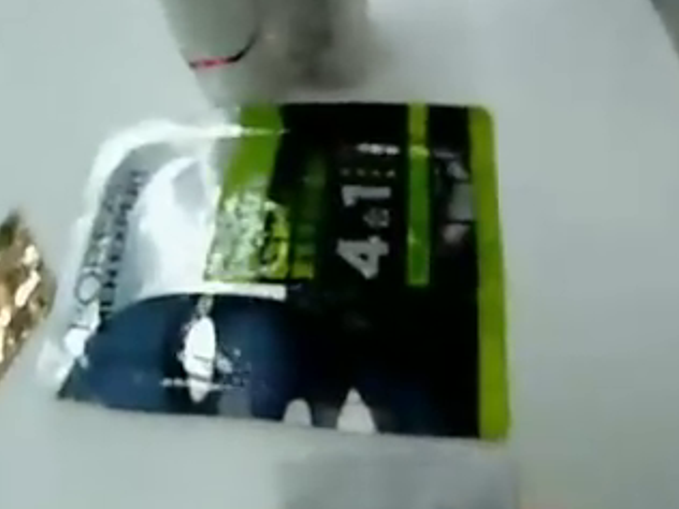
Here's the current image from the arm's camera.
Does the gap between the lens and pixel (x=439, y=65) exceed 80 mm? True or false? true
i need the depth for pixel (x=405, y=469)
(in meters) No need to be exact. That's 0.12 m.
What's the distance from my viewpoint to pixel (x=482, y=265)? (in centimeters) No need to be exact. Somewhere near 14 cm.
